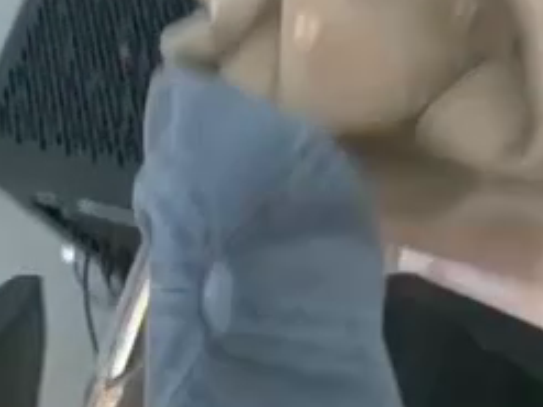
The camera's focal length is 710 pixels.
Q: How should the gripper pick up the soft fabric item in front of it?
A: Pinch a fold of the fabric gently and lift it slowly so it doesn't slip.
Q: What's the camera depth reading for the grey-blue cap near 262,346? Answer in millimetres. Roughly is fine.
A: Roughly 164 mm
Q: What's the distance from my viewpoint to the spot at pixel 297,199? Answer in millimetres. Roughly is fine.
A: Roughly 188 mm
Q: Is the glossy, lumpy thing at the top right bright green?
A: No, it's beige.
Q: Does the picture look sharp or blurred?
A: Somewhat blurred
